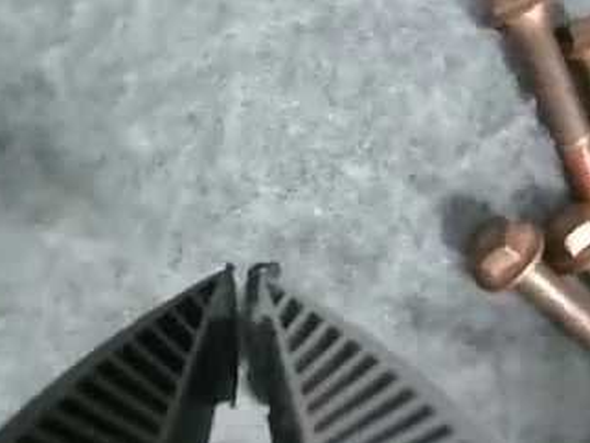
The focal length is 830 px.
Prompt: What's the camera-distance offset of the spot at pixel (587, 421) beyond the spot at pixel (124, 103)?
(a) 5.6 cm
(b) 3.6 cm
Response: b

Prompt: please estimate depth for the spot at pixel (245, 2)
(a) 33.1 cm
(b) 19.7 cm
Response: b

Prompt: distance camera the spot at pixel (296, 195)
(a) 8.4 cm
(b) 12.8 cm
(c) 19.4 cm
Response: c

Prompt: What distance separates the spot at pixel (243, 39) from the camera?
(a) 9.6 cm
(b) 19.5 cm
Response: b

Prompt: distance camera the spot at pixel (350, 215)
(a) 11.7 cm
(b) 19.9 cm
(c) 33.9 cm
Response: b

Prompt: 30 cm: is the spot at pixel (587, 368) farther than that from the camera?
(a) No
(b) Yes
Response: a

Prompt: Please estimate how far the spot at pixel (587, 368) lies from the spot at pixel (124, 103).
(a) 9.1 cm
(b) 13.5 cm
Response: b

